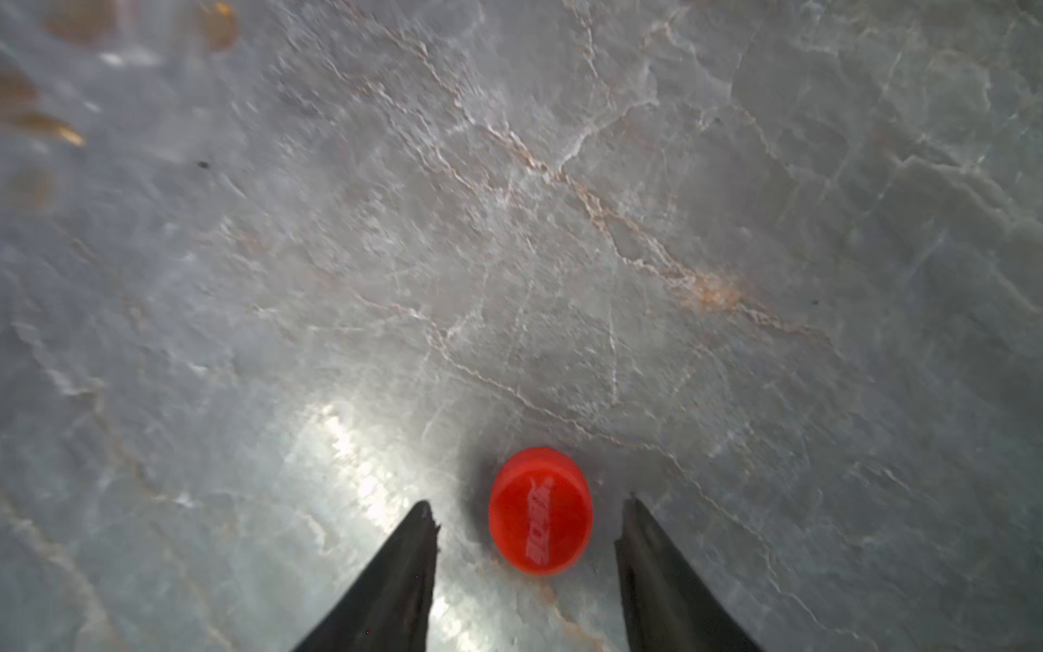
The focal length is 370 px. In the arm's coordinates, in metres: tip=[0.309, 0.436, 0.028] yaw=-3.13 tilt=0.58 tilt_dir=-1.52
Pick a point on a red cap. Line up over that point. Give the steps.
Red cap: at (541, 508)
Spot straight below the gripper: (526, 522)
Gap right in the picture ≈ 0.004 m
Gap up in the picture ≈ 0.004 m
Picture right, in the arm's axes = (cos(yaw), sin(yaw)) = (cos(-3.13), sin(-3.13)) = (-1.000, -0.012)
Picture up, in the arm's axes = (-sin(yaw), cos(yaw)) = (0.012, -1.000)
Move = gap right × picture right + gap up × picture up = 0.004 × (-1.000, -0.012) + 0.004 × (0.012, -1.000) = (-0.004, -0.004) m
Target = tip + move = (0.309, 0.436) + (-0.004, -0.004) = (0.305, 0.432) m
Length of the move = √((-0.004)² + (-0.004)²) = 0.006 m
Lined up to begin with (within 0.02 m)? 0.006 < 0.02, so yes
